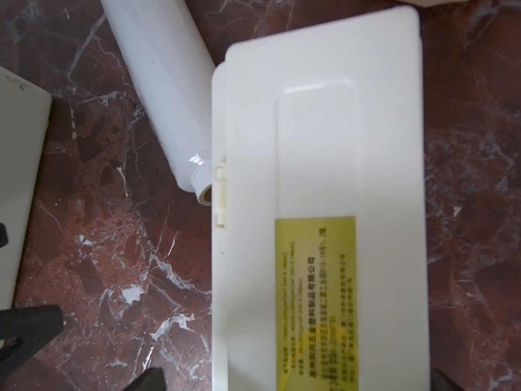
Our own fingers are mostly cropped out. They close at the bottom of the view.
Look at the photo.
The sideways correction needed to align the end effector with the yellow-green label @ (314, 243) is 0.8 cm to the right.
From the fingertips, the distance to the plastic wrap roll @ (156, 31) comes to 20.9 cm.
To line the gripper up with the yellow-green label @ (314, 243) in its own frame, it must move 4.2 cm up.
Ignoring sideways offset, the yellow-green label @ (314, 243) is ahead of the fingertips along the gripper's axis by 2.0 cm.
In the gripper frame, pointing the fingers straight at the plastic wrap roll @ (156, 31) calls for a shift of 9.0 cm to the left and 12.2 cm up.
